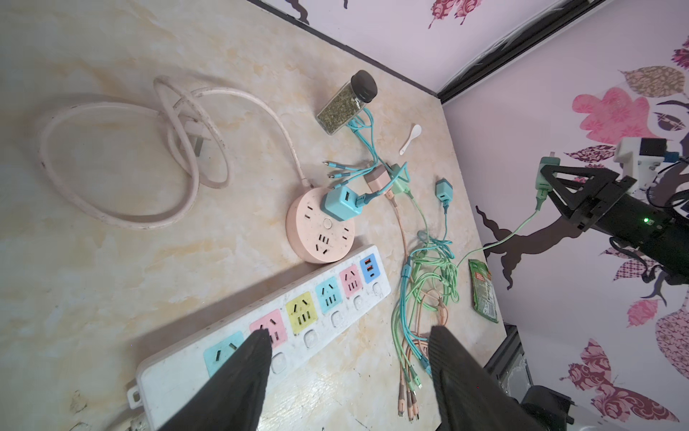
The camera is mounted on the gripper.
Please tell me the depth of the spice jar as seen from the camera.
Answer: 349mm
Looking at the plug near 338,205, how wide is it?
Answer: 51mm
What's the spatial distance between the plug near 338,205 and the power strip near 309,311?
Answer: 126mm
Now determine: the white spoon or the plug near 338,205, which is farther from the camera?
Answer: the white spoon
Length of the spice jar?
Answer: 109mm
